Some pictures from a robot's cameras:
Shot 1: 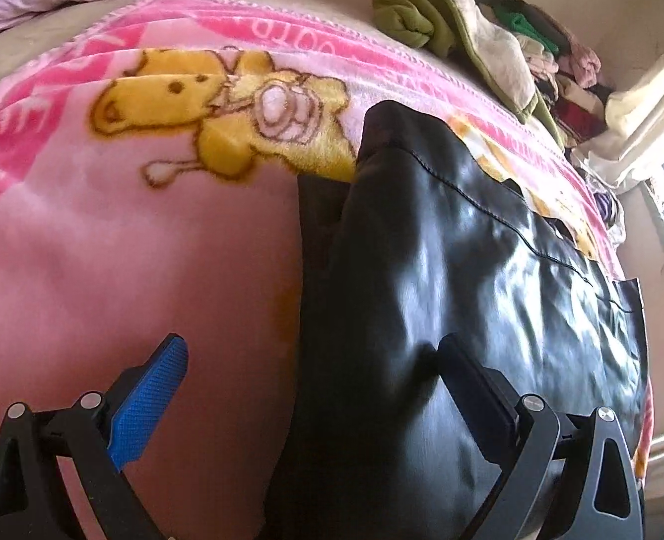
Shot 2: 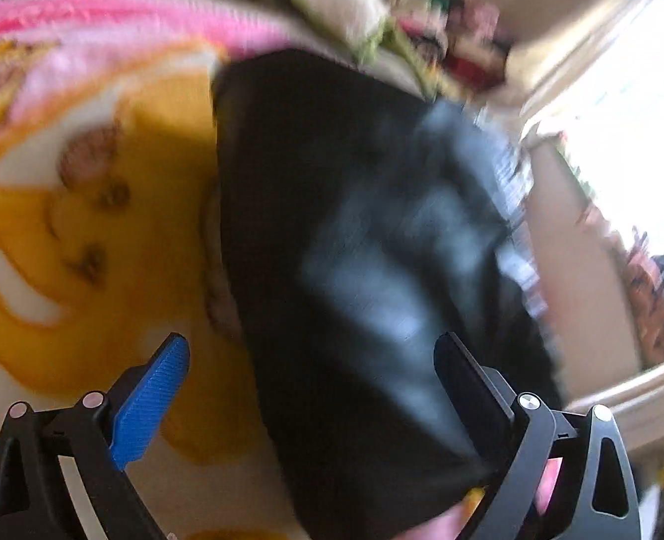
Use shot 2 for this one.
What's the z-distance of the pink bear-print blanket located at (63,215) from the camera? 5.3 inches
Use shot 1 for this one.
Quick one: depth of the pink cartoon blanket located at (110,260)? 4.4 inches
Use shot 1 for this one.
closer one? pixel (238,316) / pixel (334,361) Pixel (334,361)
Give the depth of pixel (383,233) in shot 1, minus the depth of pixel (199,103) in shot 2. -4.7 inches
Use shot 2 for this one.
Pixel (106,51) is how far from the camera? 7.7 inches
